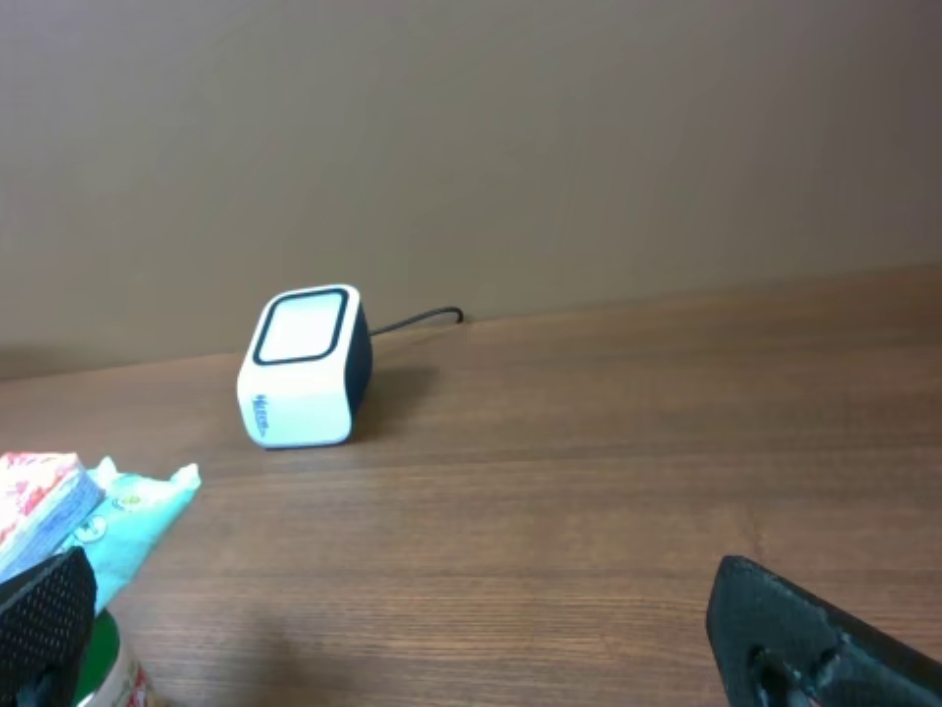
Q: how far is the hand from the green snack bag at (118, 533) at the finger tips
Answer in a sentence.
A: The green snack bag at (118, 533) is located 20.3 centimeters from the end effector's fingertips.
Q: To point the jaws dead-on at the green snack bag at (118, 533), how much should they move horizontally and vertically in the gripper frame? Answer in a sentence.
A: Aligning the claw with the green snack bag at (118, 533) in the gripper's own frame takes 11.6 centimeters left and 10.3 centimeters down.
